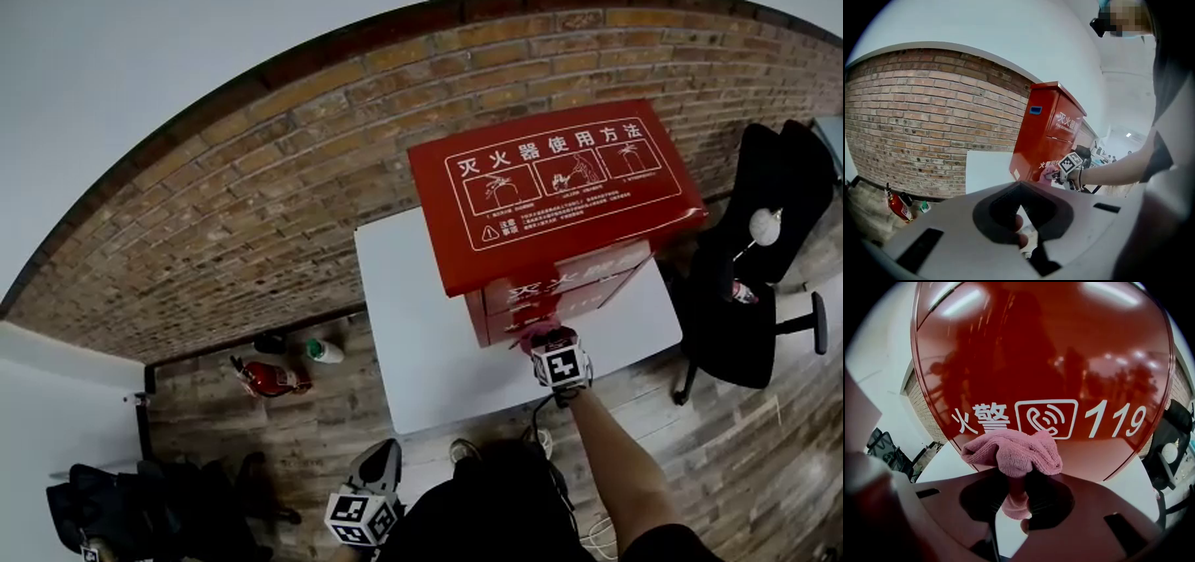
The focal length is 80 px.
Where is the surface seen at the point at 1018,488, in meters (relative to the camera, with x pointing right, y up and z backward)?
(-0.001, -0.074, -0.083)

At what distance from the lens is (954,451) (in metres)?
0.283

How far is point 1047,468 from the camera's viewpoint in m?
0.071

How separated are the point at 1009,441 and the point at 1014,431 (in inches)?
0.43

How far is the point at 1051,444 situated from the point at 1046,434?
12 millimetres

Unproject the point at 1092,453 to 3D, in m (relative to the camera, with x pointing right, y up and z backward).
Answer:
(0.088, -0.034, -0.076)

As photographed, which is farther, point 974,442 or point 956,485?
point 974,442

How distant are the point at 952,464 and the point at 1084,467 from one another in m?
0.369

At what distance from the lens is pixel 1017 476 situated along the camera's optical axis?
7.8 cm

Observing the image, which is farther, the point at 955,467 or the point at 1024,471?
the point at 955,467

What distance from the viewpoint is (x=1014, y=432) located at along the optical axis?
0.082 meters

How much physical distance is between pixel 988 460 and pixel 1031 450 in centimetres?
5.0

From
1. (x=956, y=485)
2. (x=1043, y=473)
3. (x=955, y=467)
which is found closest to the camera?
(x=956, y=485)

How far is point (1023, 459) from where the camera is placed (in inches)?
2.82

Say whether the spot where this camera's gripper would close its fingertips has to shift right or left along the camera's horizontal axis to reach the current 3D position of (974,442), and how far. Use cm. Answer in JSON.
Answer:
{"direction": "left", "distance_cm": 4.4}

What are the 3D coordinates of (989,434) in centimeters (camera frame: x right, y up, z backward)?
(-3.2, -1.0, -8.6)

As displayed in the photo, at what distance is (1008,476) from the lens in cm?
7.9

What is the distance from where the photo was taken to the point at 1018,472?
76 millimetres

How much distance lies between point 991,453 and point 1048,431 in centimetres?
6.6

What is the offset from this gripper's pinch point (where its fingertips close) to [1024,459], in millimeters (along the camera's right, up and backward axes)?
(12, 22, 35)

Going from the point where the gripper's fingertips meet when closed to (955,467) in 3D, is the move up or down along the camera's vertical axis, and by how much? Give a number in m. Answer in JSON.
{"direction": "down", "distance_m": 0.093}

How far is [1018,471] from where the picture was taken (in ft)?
0.250

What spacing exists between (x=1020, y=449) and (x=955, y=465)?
301mm

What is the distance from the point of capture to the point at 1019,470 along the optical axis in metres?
0.076

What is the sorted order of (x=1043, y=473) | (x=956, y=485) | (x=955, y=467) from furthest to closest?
(x=955, y=467) > (x=1043, y=473) > (x=956, y=485)

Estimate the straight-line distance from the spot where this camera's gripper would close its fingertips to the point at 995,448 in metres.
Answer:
0.042
